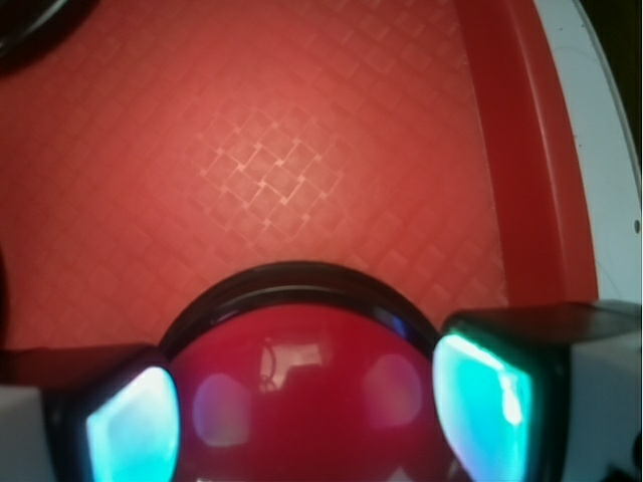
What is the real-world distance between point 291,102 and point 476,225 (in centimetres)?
7.0

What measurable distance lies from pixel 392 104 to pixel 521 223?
5.3 centimetres

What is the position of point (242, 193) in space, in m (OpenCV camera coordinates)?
(-0.019, -0.016, 0.102)

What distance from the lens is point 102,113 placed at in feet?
0.336

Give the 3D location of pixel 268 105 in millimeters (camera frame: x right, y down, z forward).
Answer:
(-12, -44, 104)

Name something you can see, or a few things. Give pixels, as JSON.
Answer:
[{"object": "red button", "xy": [301, 393]}]

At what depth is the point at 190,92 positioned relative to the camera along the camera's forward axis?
0.103 m

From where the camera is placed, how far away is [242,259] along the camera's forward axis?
4.01 inches

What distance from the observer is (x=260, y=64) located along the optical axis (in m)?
0.104

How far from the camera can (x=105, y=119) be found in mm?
102

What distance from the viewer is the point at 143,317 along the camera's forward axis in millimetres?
101

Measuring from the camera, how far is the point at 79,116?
10.2 cm

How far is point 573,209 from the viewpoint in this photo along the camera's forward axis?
8.3cm

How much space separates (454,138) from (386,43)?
1.50 inches

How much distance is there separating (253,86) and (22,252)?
92mm
